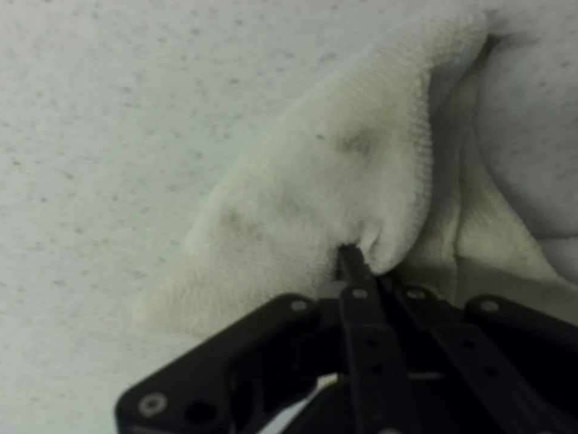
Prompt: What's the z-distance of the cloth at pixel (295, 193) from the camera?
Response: It's 0.155 m away.

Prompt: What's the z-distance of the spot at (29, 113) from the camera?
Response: It's 0.168 m away.

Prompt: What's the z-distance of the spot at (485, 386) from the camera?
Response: It's 0.085 m away.

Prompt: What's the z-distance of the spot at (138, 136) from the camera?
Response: It's 0.167 m away.

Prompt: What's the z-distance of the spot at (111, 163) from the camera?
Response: It's 0.173 m away.

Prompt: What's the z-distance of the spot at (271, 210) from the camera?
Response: It's 0.159 m away.

